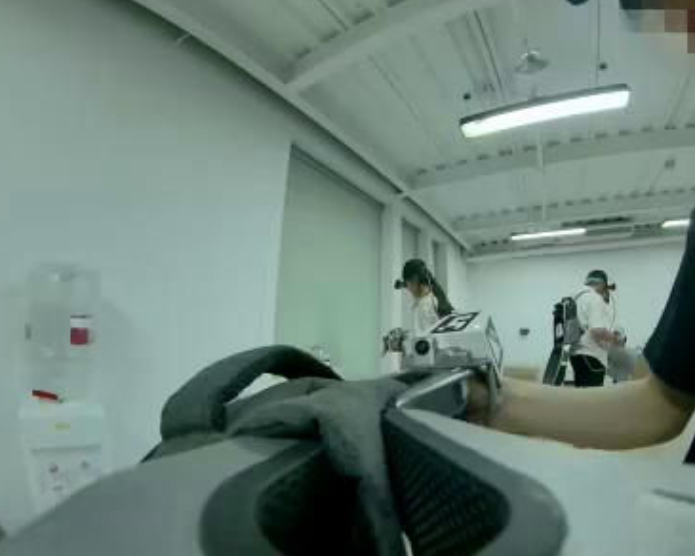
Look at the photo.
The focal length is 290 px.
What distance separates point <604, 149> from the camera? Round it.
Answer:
Point <604, 149> sits about 2.0 m away.
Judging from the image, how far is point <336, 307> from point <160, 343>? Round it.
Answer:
1.5 m or so.
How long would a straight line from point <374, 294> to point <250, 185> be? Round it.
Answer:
Straight line: 1.8 m.
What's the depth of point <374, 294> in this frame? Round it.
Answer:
The camera is 3.1 m from point <374, 294>.
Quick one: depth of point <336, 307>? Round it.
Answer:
2.6 m or so.
